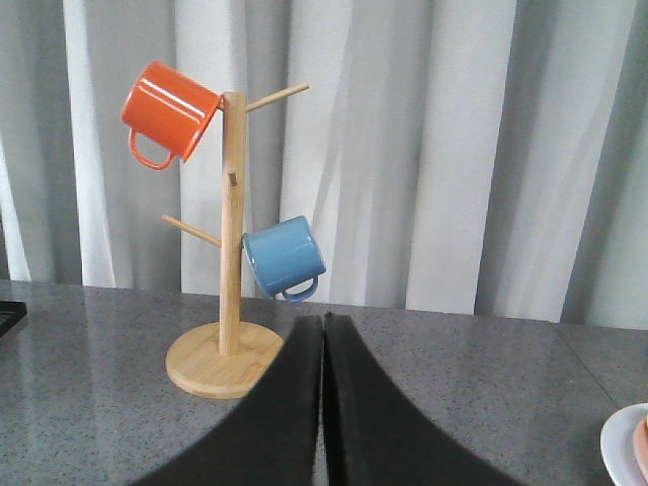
Find the depth of the point at [124, 427]. (Unit: mm)
=> 452
Check whether the point at [293, 340] lies at a greater depth than the point at [276, 38].
=> no
How far into the scene is the point at [476, 203], counting from the camera, in mm?
=> 638
Can you estimate how far the point at [178, 308] is from the point at [21, 271], in mm?
=> 235
